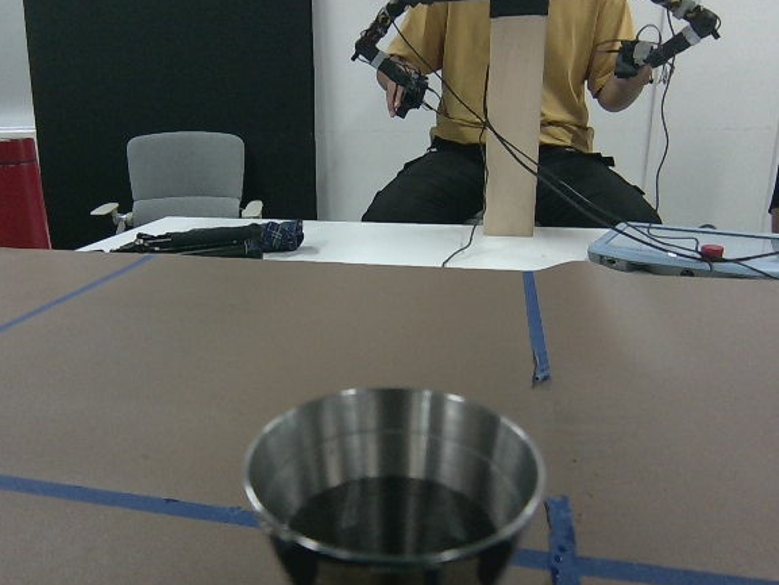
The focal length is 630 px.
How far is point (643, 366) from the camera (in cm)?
40.0
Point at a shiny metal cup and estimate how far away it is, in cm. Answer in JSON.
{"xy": [393, 492], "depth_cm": 12.2}
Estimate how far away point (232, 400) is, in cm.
36.9
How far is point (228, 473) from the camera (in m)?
0.299
